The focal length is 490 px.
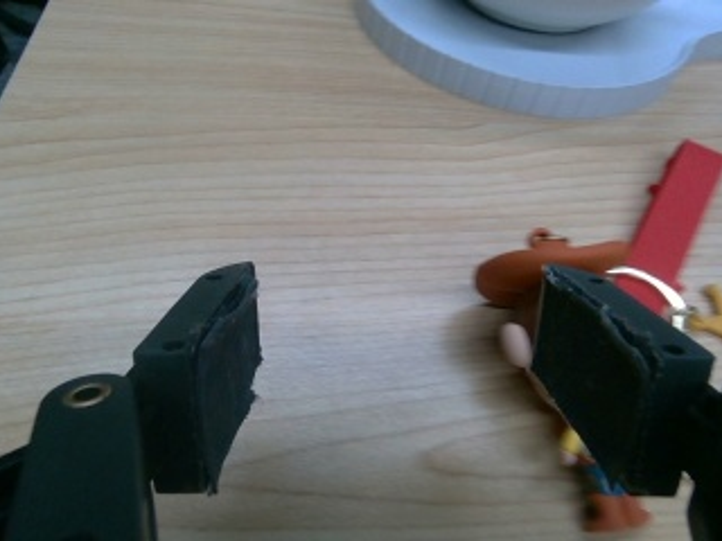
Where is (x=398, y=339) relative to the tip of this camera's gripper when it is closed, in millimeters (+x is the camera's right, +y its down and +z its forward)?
(3, 12, 28)

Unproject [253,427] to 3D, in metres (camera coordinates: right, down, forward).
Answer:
(-0.027, 0.039, 0.122)

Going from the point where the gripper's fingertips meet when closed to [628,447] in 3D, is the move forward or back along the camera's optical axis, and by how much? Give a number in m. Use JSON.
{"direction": "back", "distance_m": 0.041}

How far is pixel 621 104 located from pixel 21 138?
0.784 ft

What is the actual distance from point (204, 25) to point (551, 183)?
0.554 feet

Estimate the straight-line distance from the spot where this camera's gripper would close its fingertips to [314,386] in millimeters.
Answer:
35

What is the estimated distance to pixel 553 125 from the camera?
0.687ft

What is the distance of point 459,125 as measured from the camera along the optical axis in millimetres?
202

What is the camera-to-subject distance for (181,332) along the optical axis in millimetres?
73

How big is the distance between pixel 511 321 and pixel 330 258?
58mm

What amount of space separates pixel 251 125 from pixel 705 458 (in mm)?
171

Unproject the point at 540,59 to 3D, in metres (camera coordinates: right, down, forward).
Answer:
(0.077, -0.091, 0.212)

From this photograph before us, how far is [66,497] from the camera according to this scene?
1.93 inches

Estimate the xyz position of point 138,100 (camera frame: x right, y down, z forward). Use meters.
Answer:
(-0.087, -0.066, 0.188)

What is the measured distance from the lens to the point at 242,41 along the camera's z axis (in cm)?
21.9

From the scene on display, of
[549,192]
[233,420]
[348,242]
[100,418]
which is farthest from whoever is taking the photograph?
[549,192]

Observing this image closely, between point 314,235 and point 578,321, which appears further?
point 314,235

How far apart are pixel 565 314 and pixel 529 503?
57 mm

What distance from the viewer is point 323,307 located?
14.4cm

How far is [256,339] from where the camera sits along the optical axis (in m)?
0.096

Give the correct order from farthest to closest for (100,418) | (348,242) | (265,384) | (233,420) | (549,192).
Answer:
(549,192) → (348,242) → (265,384) → (233,420) → (100,418)

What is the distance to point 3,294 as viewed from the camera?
5.29 inches

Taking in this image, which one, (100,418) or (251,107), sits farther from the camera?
(251,107)

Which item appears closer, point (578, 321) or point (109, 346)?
point (578, 321)

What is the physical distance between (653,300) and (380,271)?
86 mm

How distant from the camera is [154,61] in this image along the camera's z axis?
203mm

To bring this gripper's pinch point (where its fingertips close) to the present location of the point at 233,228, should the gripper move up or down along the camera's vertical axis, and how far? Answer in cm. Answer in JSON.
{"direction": "up", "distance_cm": 2.1}
